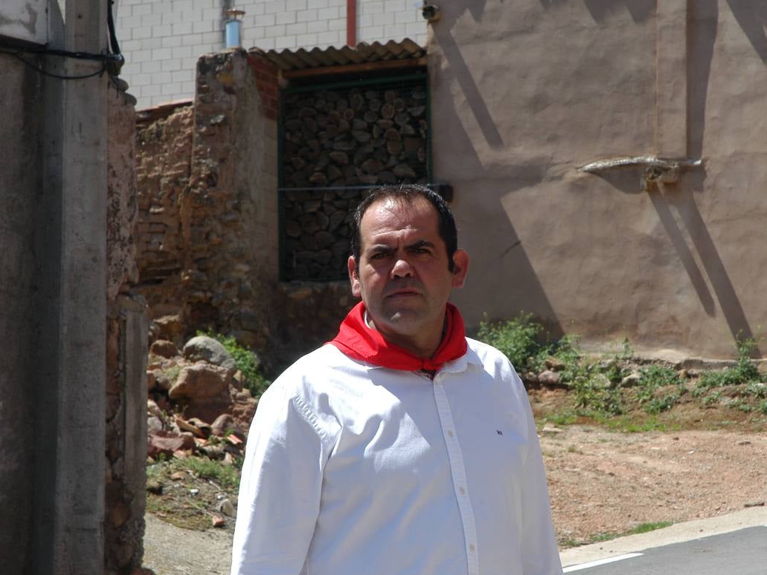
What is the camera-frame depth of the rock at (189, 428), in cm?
1021.1
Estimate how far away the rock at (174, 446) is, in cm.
960.2
